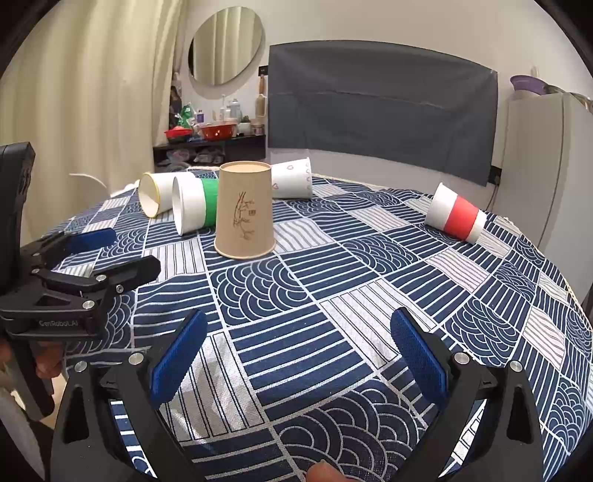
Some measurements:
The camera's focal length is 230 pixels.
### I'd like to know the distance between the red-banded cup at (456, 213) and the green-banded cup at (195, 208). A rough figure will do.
34 centimeters

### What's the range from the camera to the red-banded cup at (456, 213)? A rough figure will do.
26 centimeters

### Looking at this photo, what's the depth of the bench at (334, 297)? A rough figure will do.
18 centimeters

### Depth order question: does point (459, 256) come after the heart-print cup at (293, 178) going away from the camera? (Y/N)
N

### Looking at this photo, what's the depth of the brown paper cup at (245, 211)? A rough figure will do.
20 centimeters

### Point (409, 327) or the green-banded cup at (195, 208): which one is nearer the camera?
point (409, 327)

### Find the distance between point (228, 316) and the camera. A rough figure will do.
16 centimeters

